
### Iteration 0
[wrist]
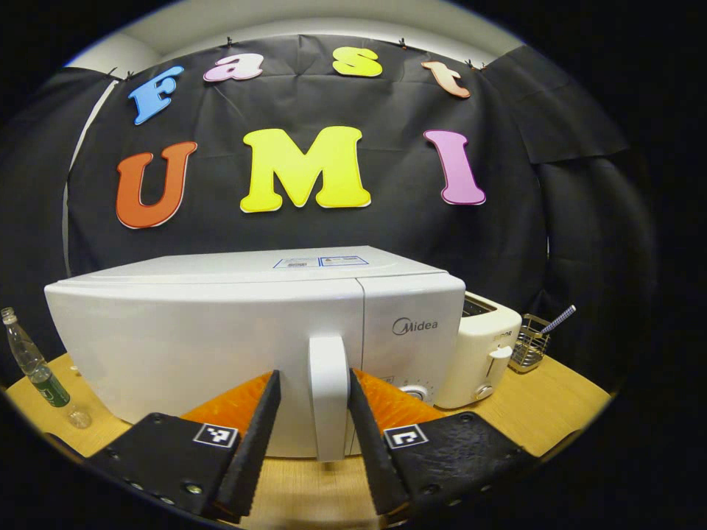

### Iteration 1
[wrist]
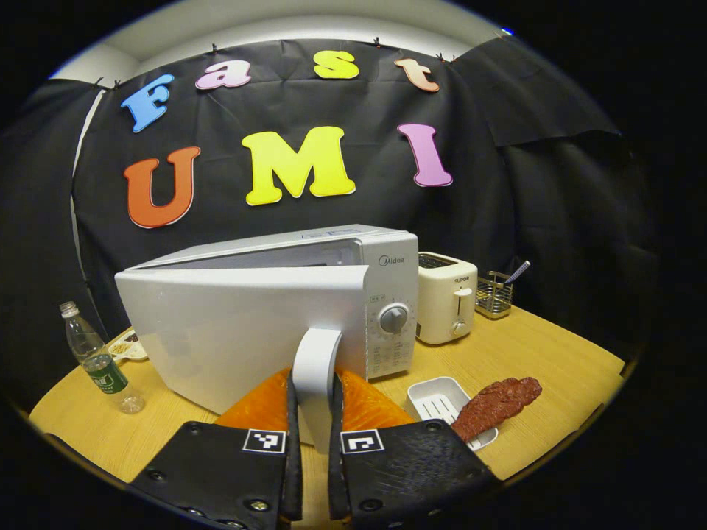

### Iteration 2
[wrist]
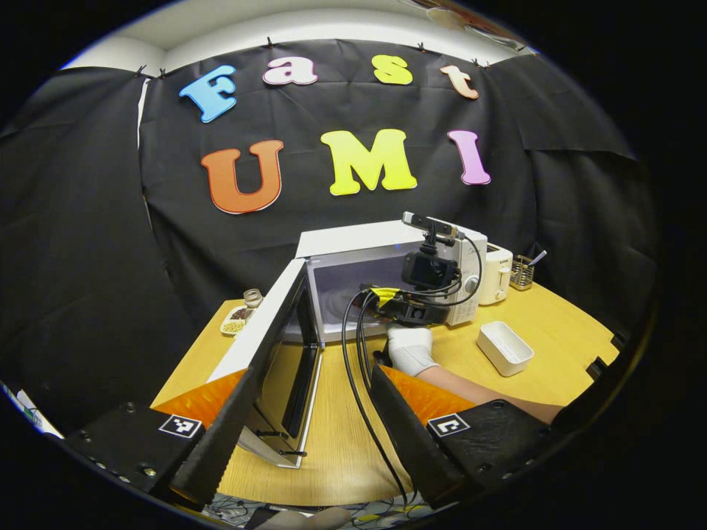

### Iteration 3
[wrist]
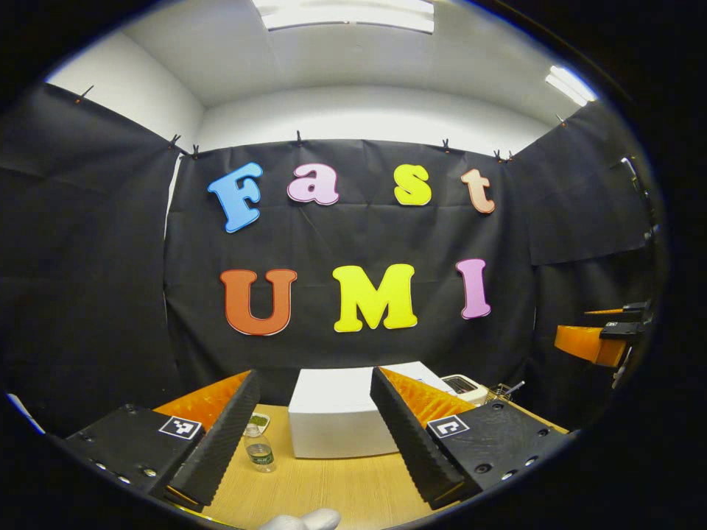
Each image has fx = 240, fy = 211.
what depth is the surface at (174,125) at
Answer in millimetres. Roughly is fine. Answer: 927
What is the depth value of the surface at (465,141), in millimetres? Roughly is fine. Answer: 1182
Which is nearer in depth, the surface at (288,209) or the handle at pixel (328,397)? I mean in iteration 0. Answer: handle at pixel (328,397)
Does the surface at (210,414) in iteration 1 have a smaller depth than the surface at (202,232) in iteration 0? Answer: Yes
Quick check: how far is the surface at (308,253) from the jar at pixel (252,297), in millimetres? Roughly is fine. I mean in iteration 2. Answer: 135
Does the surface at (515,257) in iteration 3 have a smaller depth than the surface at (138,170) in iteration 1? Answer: No
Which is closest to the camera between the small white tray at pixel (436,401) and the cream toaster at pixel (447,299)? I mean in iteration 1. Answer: small white tray
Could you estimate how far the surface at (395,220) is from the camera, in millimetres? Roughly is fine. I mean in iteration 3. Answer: 959
